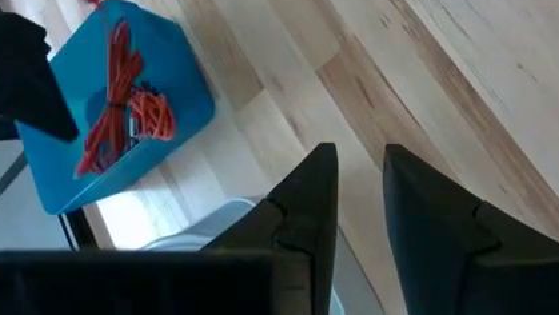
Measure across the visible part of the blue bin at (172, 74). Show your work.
Actual size: about 19.7 cm
Edge pixels: (30, 162), (186, 38)
Size in pixels = sqrt((186 - 30)^2 + (162 - 38)^2) = 199 px
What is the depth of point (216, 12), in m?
0.395
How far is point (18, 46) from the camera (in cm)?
26.6
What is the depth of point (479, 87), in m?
0.288
